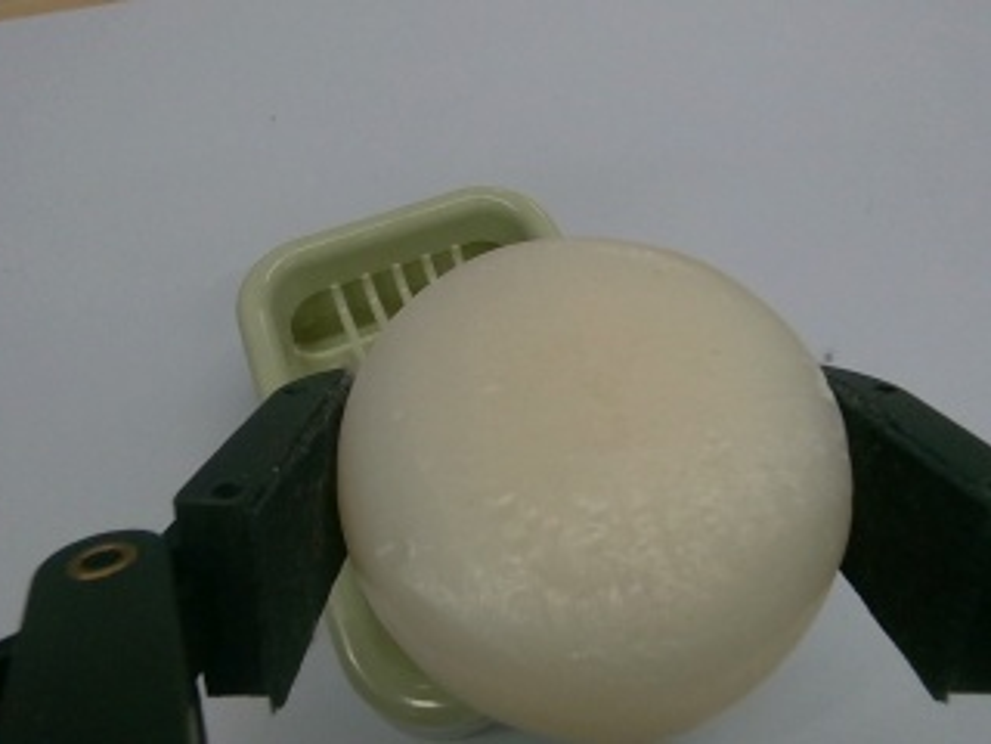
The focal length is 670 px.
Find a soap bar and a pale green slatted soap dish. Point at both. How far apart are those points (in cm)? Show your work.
Soap bar: at (596, 482), depth ≈ 7.2 cm
Pale green slatted soap dish: at (326, 289), depth ≈ 18.0 cm
Offset across the image ≈ 6.8 cm
Depth offset = 18.0 - 7.2 = 10.8 cm
Total distance = sqrt(offset across the image^2 + depth offset^2) = sqrt(6.8^2 + 10.8^2) = 12.8 cm
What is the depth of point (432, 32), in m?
0.269
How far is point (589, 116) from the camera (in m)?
0.247
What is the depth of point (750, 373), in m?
0.080
